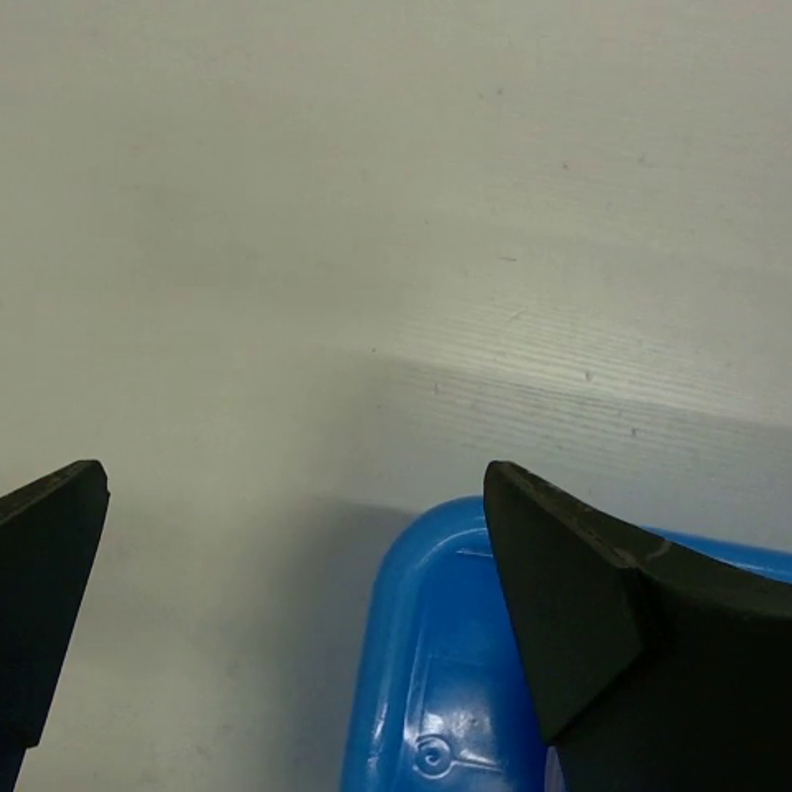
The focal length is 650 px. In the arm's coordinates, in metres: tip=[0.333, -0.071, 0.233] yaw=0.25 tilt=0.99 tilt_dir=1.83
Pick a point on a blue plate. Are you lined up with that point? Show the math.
Blue plate: at (444, 713)
Where the gripper would land if it went straight down: (329, 471)
Gap right in the image ≈ 0.062 m
Gap up in the image ≈ -0.132 m
Image right, in the arm's axes = (cos(yaw), sin(yaw)) = (cos(0.25), sin(0.25)) = (0.969, 0.247)
Image up, in the arm's axes = (-sin(yaw), cos(yaw)) = (-0.247, 0.969)
Move = gap right × image right + gap up × image up = 0.062 × (0.969, 0.247) + (-0.132) × (-0.247, 0.969) = (0.093, -0.113) m
Target = tip + move = (0.333, -0.071) + (0.093, -0.113) = (0.426, -0.184) m
Length of the move = √(0.093² + (-0.113)²) = 0.146 m
Lined up (within 0.02 m)? 0.146 ≥ 0.02, so no
